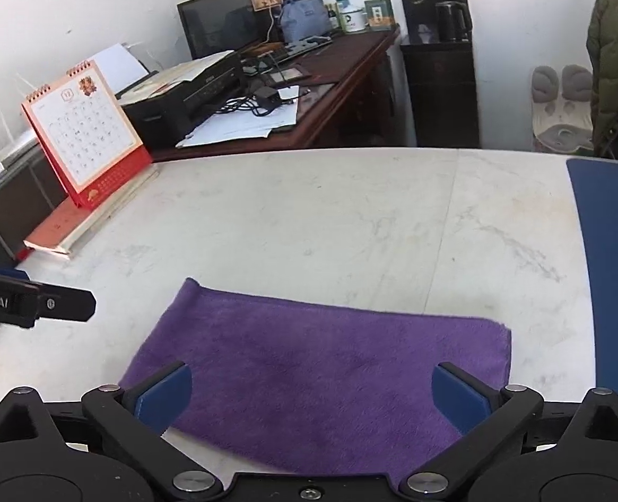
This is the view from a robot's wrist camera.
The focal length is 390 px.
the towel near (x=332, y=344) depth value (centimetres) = 33.3
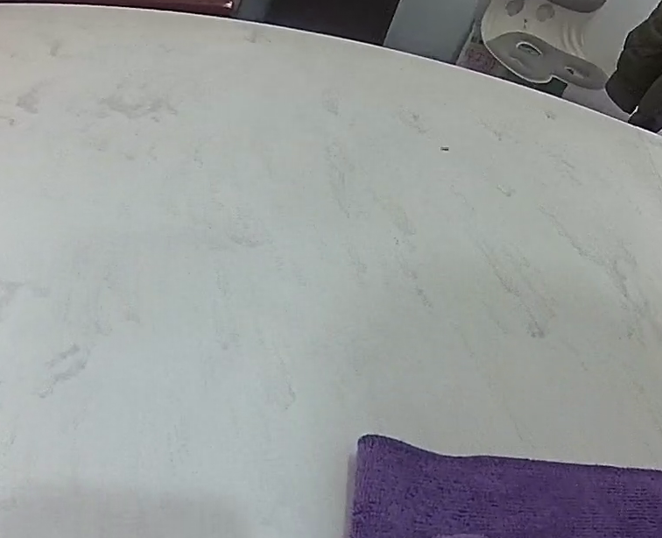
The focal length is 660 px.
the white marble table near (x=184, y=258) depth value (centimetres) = 29.9
